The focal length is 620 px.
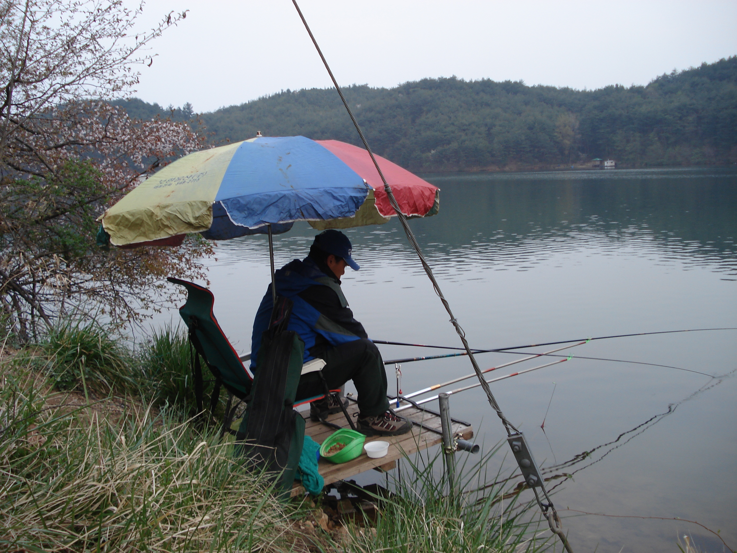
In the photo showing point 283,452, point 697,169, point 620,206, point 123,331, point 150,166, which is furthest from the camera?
point 697,169

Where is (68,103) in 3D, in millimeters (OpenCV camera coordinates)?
(-3296, -1906, 6773)

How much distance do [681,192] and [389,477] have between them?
3876 cm

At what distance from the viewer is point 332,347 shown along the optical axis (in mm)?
3705

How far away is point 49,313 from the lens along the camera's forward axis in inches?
321

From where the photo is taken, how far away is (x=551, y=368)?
322 inches

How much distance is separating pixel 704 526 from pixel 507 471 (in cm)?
149

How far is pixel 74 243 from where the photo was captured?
6.32 metres

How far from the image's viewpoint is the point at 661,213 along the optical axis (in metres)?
27.7

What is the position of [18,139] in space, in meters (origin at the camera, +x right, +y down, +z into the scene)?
(-3.47, -1.36, 6.12)

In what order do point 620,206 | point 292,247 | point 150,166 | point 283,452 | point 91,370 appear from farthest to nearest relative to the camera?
point 620,206, point 292,247, point 150,166, point 91,370, point 283,452

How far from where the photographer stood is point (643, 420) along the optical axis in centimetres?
648

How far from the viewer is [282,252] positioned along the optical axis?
64.5 ft

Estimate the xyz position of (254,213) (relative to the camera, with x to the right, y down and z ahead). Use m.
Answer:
(-0.55, -0.30, 2.98)

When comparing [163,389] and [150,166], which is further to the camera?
[150,166]

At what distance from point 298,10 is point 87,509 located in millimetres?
2186

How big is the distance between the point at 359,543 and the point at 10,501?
137 centimetres

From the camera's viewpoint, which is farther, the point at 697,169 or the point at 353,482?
the point at 697,169

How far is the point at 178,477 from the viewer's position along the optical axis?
8.45 feet

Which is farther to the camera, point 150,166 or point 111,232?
point 150,166

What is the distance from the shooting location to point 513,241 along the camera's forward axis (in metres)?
21.8

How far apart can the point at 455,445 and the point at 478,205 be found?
33.6 meters

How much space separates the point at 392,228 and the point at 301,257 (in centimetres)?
1184
